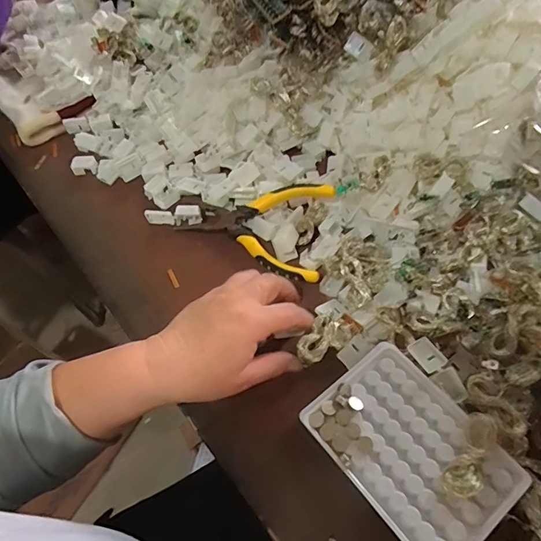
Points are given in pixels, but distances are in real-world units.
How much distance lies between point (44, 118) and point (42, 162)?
0.066 meters

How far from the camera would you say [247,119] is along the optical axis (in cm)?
48.9

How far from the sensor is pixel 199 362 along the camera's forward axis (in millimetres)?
303

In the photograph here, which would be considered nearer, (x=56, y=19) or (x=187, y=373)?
(x=187, y=373)

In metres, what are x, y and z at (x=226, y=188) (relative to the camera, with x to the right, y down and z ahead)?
(-0.045, -0.083, 0.438)

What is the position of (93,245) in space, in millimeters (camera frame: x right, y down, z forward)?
(-179, -25, 441)

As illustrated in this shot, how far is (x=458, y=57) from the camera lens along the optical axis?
0.425m

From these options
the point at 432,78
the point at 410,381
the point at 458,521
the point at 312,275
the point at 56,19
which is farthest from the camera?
the point at 56,19

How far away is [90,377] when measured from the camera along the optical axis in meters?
0.311

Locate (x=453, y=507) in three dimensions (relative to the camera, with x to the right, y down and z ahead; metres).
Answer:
(0.121, 0.157, 0.287)

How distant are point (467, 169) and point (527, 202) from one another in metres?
0.060

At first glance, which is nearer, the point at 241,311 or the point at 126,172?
the point at 241,311

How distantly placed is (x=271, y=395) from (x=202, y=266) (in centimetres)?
14.7

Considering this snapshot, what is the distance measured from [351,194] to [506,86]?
0.548ft

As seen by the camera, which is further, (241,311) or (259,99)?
(259,99)

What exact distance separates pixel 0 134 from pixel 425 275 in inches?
22.14

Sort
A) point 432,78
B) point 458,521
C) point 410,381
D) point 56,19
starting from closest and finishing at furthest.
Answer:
point 458,521
point 410,381
point 432,78
point 56,19

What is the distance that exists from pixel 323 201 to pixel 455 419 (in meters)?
0.226

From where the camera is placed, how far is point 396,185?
42.7 cm

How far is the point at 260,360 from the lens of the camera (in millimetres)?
333

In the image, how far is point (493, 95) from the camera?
0.399 m

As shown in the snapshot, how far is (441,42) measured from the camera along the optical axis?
1.424 feet

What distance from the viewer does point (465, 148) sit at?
415mm
